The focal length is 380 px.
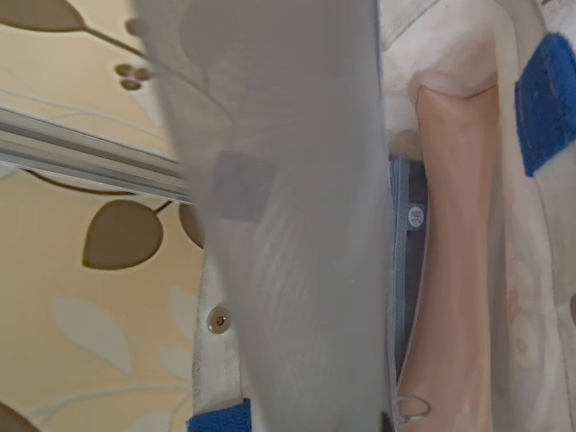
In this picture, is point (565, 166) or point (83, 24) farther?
point (83, 24)

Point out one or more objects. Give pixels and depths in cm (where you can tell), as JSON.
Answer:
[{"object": "blue-grey pouch", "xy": [410, 243], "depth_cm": 25.8}, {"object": "grey mesh pencil pouch", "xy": [280, 173]}, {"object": "pink pouch", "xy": [458, 291]}]

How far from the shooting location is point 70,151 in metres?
0.428

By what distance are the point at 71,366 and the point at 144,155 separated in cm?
21.2

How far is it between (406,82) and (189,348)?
1.165 ft

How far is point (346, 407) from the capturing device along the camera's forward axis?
0.296ft

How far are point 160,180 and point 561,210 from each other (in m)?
0.441

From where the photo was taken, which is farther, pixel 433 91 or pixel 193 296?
pixel 193 296

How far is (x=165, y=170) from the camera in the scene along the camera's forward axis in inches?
19.40

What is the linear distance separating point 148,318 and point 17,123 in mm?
203

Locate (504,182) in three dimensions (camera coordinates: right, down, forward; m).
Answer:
(0.101, -0.015, 0.162)

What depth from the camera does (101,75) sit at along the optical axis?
37.6 cm

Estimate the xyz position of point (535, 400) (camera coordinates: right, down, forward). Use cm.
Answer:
(10.3, 7.3, 14.2)

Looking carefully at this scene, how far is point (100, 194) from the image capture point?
0.460 metres

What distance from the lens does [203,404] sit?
0.749 ft

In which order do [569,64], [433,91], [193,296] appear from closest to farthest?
1. [569,64]
2. [433,91]
3. [193,296]

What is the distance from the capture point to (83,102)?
1.313ft

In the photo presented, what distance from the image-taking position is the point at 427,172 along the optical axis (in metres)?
0.224
